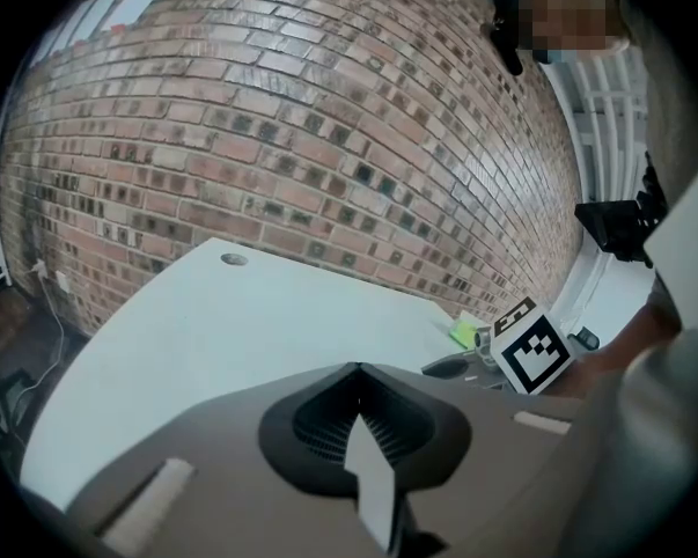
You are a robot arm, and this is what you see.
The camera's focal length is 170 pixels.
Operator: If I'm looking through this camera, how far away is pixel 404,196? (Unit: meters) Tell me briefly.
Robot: The estimated depth of pixel 404,196 from the camera is 0.471 m.
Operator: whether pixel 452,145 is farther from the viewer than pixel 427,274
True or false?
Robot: False
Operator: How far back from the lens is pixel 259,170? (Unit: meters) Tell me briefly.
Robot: From the viewpoint of this photo, pixel 259,170 is 0.353 m away.
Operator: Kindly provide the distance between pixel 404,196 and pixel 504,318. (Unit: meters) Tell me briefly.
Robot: Pixel 504,318 lies at a distance from pixel 404,196 of about 0.432 m.
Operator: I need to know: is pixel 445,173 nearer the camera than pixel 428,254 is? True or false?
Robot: True
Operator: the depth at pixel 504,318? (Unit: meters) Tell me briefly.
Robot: The camera sees pixel 504,318 at a depth of 0.151 m.
